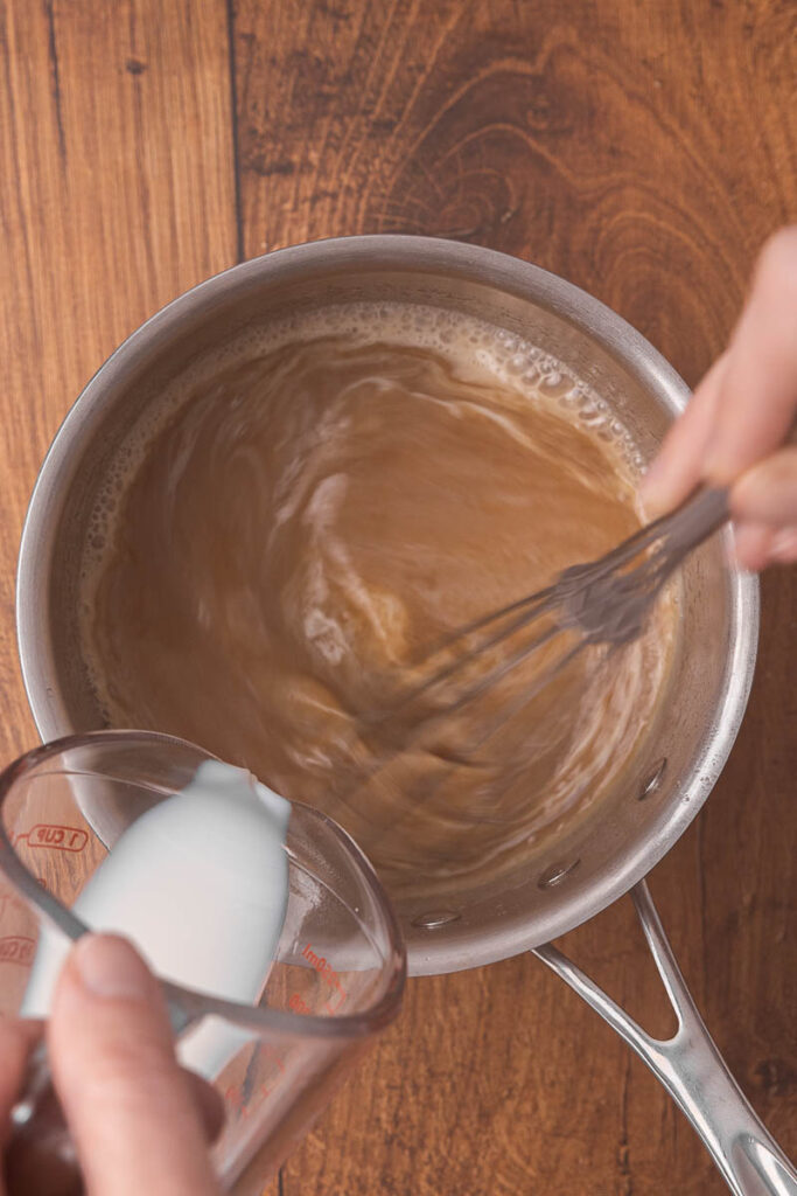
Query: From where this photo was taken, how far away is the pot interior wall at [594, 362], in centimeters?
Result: ~41.1 cm
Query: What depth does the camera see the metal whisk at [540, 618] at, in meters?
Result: ~0.432 m
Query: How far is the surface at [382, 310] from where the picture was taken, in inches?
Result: ~16.6 in
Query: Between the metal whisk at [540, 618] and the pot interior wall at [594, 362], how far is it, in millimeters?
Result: ~73 mm
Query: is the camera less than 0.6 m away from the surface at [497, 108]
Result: Yes
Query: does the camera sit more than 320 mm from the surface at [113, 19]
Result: Yes
